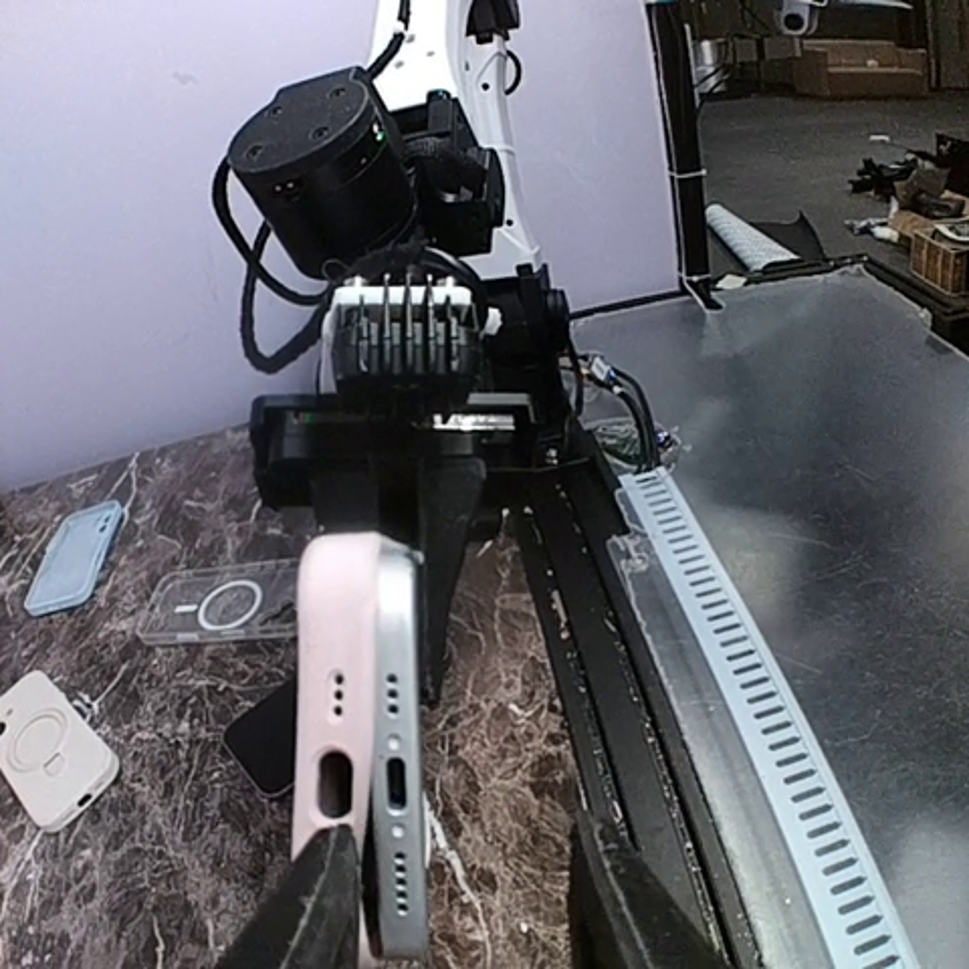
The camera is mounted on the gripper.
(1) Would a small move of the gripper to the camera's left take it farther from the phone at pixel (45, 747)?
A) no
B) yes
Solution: A
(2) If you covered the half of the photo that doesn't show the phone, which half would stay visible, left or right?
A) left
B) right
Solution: A
